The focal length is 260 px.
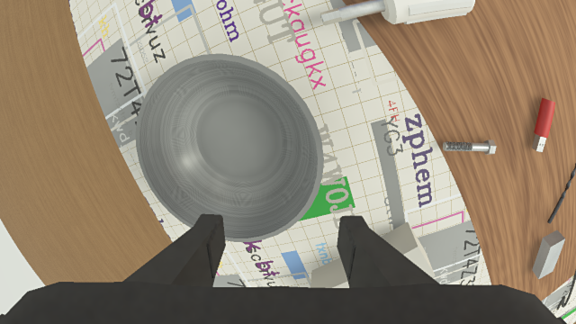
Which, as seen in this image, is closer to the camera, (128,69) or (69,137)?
(128,69)

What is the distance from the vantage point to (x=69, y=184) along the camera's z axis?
3.972ft

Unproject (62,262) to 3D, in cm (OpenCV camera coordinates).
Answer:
(-216.5, 96.4, 167.7)

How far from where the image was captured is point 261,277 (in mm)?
219

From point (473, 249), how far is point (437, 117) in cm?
13.4

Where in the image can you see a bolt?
(471, 146)

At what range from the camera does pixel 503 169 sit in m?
0.149

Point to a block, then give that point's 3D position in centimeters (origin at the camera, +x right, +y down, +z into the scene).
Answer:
(548, 254), at (26.7, 9.5, 15.5)

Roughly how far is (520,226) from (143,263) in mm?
1736

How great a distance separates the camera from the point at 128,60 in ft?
0.508

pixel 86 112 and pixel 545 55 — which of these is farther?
pixel 86 112

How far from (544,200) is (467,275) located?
0.348 feet

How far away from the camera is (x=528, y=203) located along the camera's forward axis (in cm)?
15.6

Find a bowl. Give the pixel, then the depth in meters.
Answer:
(229, 146), 0.167 meters

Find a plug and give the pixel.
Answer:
[543, 123]

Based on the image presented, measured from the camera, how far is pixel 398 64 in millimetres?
136

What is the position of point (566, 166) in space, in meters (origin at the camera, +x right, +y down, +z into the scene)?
(0.253, 0.004, 0.136)

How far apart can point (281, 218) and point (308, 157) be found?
40mm

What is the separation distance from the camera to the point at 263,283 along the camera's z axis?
0.222 metres

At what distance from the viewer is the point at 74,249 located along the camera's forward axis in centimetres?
151.1

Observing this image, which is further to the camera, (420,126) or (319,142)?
(420,126)
